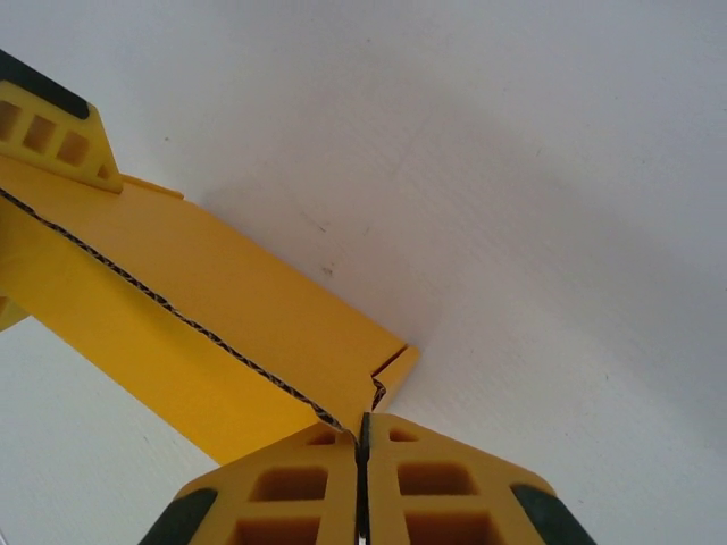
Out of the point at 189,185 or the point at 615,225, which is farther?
the point at 189,185

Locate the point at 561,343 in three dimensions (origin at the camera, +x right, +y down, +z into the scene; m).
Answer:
(0.085, 0.031, 0.192)

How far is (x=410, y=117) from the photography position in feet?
0.714

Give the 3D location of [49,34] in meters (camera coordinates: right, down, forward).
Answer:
(-0.204, -0.153, 0.284)

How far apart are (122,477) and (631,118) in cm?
31.3

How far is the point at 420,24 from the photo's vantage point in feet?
0.722

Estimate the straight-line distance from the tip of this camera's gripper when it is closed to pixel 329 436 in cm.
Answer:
1.5

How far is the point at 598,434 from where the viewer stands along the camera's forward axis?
0.185m

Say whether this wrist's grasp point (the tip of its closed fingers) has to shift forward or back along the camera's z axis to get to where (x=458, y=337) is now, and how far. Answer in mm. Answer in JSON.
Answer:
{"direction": "forward", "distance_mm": 110}

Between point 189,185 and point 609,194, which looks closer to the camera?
point 609,194

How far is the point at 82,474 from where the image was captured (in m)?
0.250

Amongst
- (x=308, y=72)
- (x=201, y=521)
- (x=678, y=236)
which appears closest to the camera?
(x=201, y=521)

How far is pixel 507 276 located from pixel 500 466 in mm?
140

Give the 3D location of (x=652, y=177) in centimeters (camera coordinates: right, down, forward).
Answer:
(12.2, -4.0, 18.8)

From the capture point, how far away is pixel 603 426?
18.5 cm

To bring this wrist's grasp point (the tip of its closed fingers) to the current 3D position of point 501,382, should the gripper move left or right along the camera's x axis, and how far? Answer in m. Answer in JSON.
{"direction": "right", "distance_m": 0.059}

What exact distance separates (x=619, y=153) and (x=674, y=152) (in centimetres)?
2.1

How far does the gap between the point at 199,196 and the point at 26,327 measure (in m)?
0.141

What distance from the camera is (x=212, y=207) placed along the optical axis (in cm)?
24.1

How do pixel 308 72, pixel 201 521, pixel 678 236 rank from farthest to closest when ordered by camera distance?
1. pixel 308 72
2. pixel 678 236
3. pixel 201 521

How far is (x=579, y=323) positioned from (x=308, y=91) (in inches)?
6.88

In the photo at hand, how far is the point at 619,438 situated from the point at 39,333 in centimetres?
31.7

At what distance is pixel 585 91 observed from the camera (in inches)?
7.77

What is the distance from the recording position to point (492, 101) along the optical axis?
0.682ft

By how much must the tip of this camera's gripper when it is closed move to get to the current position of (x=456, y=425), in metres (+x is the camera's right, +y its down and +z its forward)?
(0.040, 0.034, 0.107)

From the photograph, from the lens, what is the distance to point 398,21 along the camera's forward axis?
223mm
